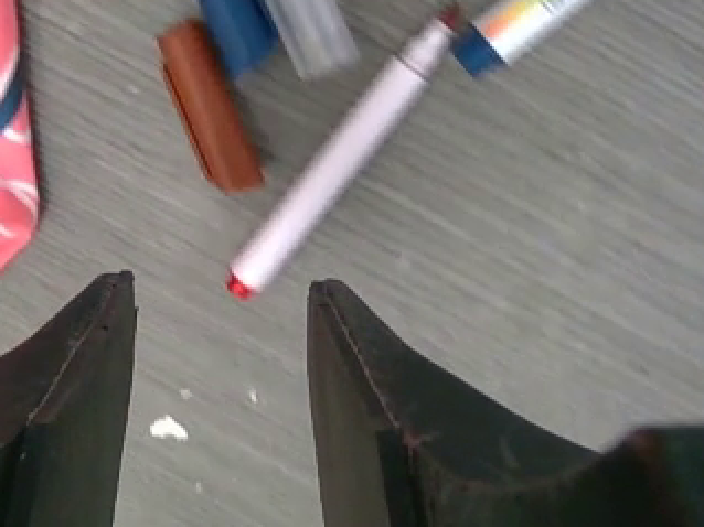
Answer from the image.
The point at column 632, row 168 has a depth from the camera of 0.211 m.
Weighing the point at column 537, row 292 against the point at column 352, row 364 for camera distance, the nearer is the point at column 352, row 364.
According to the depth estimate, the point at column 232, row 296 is 0.228 m from the camera.
